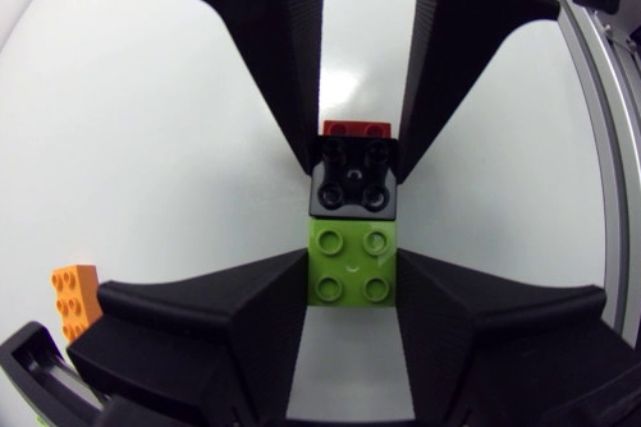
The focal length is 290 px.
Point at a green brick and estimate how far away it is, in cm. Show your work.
Pixel: (353, 244)
Opposite edges: (352, 220), (352, 306)
Apparent size = 306 - 220 = 86 px
True size ≈ 3.2 cm
Distance from the camera = focal length · true size / apparent size = 290 · 3.2 / 86 = 10.8 cm
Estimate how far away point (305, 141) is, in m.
0.095
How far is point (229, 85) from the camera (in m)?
0.157
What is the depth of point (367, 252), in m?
0.104
